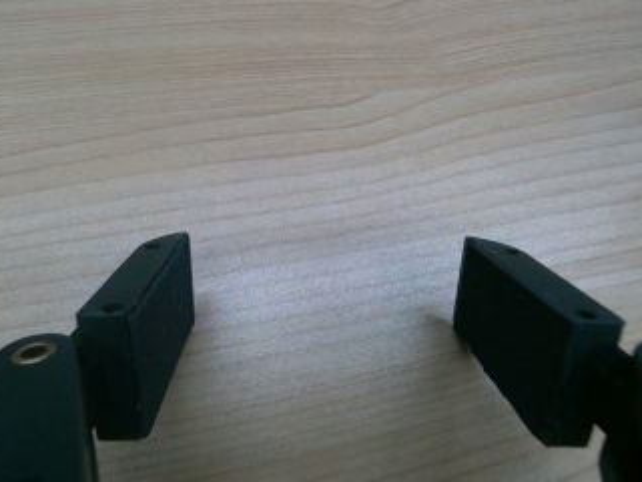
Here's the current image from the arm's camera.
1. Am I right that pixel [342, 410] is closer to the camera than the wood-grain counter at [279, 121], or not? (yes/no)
yes
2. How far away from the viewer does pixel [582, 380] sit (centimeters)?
6.9 centimeters from the camera.
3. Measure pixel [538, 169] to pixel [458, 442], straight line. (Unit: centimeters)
roughly 8.7 centimeters
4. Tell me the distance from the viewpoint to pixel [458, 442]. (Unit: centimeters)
I'd say 9.9 centimeters.
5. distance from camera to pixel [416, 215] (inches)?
The depth is 5.0 inches.
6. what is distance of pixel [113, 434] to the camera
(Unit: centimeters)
Depth: 6.3 centimeters.
